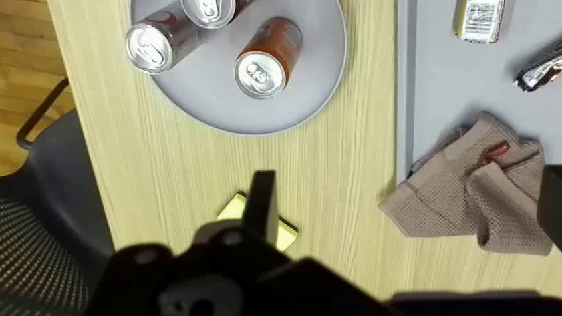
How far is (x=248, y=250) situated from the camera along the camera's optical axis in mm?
109

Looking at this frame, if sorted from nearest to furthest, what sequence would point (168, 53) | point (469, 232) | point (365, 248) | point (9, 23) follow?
point (168, 53), point (469, 232), point (365, 248), point (9, 23)

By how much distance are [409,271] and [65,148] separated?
2.770ft

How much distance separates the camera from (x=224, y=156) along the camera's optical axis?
0.70 meters

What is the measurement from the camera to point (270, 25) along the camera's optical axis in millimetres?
540

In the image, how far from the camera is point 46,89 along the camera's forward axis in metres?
1.66

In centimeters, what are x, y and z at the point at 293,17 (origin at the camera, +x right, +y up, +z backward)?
(1.4, 16.2, -55.6)

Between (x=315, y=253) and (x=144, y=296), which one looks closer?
(x=144, y=296)

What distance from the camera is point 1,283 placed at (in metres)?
1.16

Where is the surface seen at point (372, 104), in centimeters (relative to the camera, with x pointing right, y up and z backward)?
(11.4, 6.6, -59.7)

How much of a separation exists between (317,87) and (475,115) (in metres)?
0.19

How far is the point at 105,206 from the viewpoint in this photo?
81.5cm

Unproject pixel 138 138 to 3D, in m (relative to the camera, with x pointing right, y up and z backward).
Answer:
(-0.203, 0.028, -0.717)

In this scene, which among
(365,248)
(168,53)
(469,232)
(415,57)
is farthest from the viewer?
(365,248)

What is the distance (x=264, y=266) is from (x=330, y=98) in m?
0.52

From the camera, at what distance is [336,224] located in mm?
718

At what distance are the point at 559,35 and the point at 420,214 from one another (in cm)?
27.6

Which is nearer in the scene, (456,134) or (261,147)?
(456,134)

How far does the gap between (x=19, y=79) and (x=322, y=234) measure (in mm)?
1356

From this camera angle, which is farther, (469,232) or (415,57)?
(469,232)

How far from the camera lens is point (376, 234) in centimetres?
71.0

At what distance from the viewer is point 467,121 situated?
0.57m

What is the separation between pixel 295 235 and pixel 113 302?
2.110 ft
